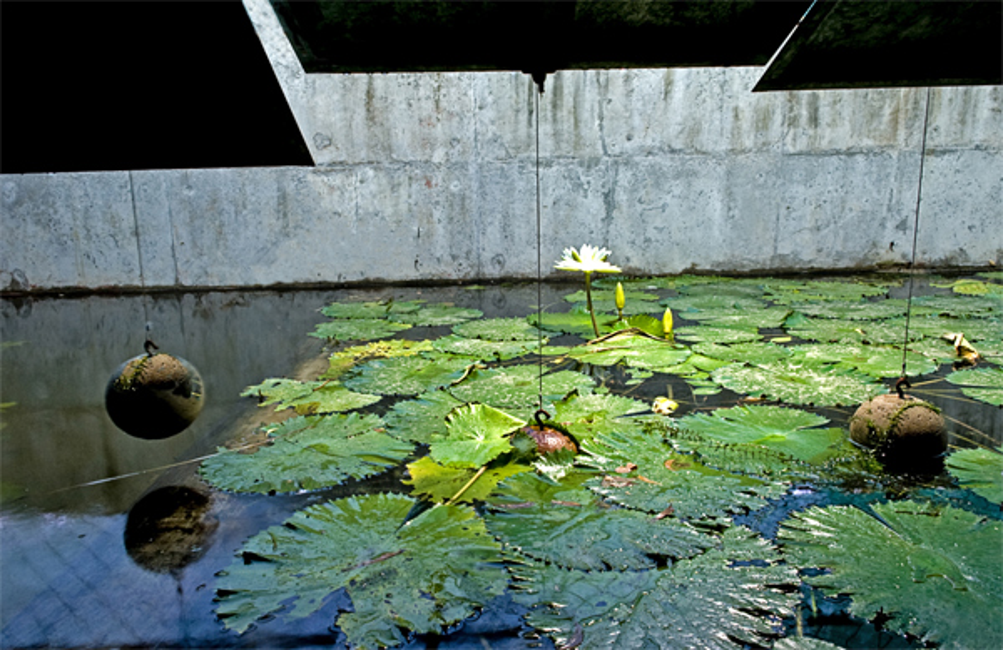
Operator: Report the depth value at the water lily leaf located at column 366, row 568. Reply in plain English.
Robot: Maybe 77.2 cm.
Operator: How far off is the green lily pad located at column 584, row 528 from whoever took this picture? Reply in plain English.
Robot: About 83.5 cm.
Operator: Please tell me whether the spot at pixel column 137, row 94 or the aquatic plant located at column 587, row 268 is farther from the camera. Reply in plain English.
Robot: The aquatic plant located at column 587, row 268 is the farther one.
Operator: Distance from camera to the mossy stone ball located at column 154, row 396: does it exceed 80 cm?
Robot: Yes.
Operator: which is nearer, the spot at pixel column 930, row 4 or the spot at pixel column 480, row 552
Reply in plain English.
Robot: The spot at pixel column 480, row 552, I think.
